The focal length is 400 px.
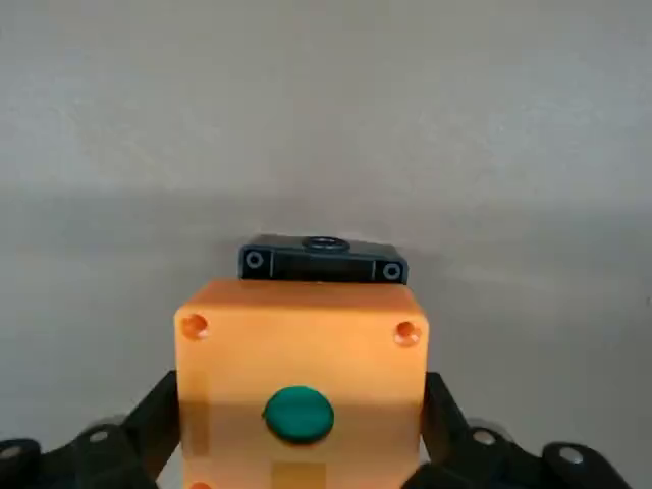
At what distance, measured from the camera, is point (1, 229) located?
194 millimetres

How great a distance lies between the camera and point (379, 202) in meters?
0.19

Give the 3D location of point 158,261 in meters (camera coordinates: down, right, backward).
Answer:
(0.006, -0.084, -0.195)

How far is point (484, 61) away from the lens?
6.86 inches

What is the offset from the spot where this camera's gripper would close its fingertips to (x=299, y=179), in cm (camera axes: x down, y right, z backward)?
(-8.4, -0.5, -3.0)

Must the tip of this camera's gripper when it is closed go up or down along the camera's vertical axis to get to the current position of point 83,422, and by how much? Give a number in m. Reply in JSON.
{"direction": "down", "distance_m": 0.042}

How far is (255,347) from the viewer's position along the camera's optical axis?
0.12 metres

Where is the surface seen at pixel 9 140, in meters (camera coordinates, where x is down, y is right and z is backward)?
(-0.052, -0.151, -0.187)

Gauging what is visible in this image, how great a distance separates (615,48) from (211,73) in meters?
0.18

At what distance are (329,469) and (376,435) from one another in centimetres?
1.9

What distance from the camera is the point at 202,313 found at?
0.12 m

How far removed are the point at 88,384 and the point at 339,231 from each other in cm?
15.6

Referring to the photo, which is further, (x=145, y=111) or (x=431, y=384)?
(x=145, y=111)

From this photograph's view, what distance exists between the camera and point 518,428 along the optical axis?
20.5 cm

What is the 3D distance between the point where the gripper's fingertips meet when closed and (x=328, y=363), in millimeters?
41

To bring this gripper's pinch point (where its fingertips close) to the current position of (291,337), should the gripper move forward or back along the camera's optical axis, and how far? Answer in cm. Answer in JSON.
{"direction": "back", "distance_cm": 3.8}

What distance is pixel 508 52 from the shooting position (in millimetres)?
173

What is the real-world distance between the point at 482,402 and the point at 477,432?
118 millimetres

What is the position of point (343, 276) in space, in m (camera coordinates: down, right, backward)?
(0.011, 0.007, -0.162)

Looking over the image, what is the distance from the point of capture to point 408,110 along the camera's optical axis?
0.18 m

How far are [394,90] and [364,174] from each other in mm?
40

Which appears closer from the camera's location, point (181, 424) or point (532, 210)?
point (181, 424)

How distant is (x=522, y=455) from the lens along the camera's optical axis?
0.317 ft
